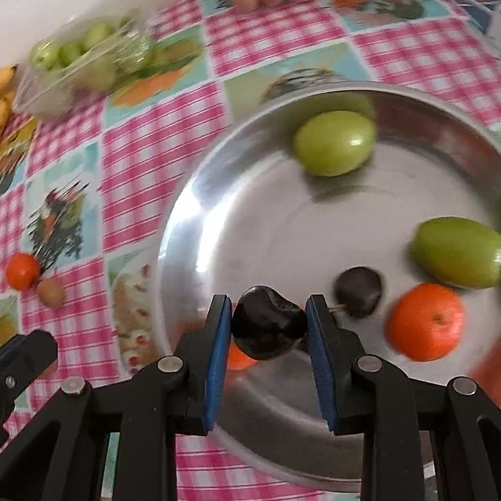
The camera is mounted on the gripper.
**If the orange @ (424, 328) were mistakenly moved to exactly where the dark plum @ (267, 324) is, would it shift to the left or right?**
Left

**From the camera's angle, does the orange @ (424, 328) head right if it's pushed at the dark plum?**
No

